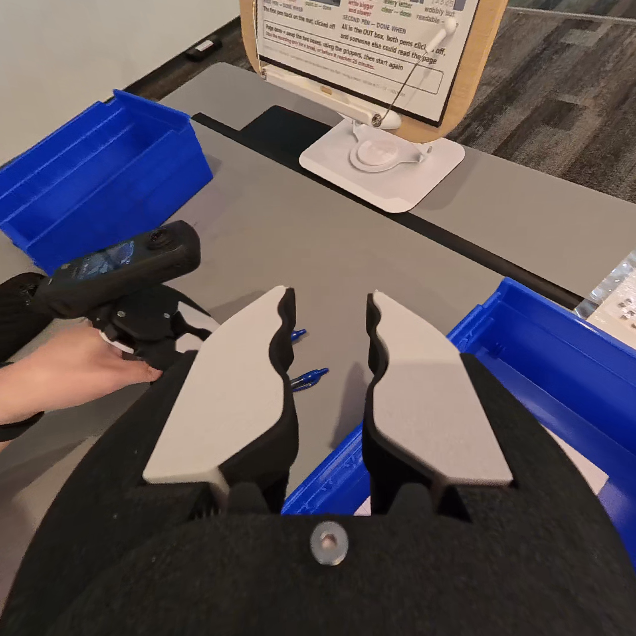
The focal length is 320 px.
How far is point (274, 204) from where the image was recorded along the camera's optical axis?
19.81 inches

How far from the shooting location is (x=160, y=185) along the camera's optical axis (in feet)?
1.634

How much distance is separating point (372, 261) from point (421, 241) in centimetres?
6.9

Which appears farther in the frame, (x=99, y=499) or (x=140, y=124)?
(x=140, y=124)

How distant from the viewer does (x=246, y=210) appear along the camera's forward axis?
51.0 cm

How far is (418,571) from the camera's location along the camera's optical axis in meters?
0.045

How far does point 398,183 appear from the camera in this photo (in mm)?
466

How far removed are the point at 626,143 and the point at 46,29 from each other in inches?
127.39

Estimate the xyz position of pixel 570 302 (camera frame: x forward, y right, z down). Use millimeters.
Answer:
(335, 273, -17)

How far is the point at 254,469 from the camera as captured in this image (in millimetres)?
67

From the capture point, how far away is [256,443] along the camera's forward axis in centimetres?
6.7

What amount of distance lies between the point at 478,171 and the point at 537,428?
0.484m

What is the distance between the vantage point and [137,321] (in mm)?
272

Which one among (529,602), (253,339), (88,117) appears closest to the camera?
(529,602)

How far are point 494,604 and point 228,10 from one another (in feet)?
12.217

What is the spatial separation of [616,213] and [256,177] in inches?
19.82

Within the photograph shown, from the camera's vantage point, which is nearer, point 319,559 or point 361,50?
point 319,559

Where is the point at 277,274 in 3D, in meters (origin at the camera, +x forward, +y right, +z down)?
(0.436, -0.053, -0.059)

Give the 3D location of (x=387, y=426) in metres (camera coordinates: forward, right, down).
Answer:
(0.070, 0.016, 0.024)

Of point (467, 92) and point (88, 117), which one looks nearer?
point (467, 92)

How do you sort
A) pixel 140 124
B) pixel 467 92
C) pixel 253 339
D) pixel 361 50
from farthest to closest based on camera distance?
pixel 140 124, pixel 361 50, pixel 467 92, pixel 253 339

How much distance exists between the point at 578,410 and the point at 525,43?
246.7cm

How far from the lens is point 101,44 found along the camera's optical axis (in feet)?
7.413
